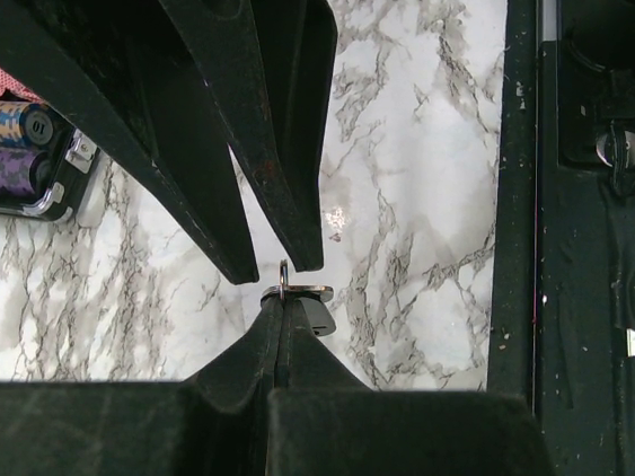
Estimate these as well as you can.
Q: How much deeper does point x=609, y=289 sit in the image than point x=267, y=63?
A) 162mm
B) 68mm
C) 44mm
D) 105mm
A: A) 162mm
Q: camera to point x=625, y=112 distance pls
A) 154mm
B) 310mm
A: B) 310mm
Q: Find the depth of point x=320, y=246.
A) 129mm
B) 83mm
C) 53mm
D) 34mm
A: A) 129mm
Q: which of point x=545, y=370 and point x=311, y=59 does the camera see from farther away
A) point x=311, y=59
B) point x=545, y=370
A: B) point x=545, y=370
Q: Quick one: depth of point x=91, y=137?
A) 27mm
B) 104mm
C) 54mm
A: B) 104mm
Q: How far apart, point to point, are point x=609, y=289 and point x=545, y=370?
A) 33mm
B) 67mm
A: B) 67mm
